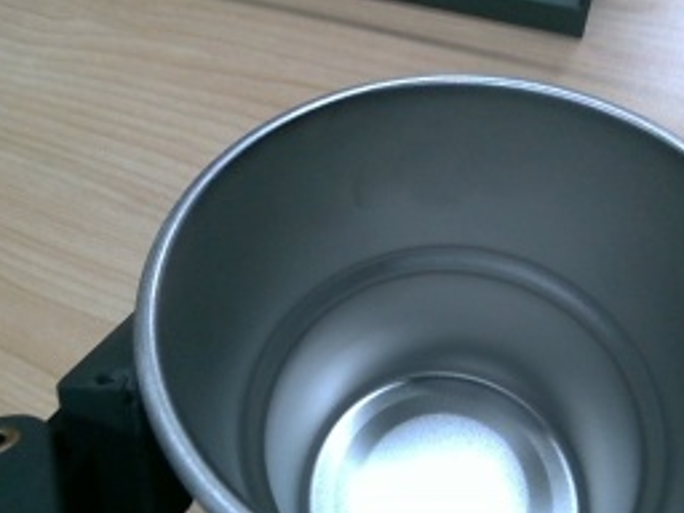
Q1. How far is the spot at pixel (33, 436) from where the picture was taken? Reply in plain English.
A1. Judging by eye, the spot at pixel (33, 436) is 6.5 centimeters from the camera.

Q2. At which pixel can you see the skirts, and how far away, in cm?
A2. I don't see the skirts anywhere in the frame.

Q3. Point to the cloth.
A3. I'd need a view that shows the cloth, and this one doesn't.

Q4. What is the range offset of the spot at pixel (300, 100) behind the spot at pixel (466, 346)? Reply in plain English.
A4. The distance from the camera to the spot at pixel (300, 100) exceeds that to the spot at pixel (466, 346) by 12.1 centimeters.

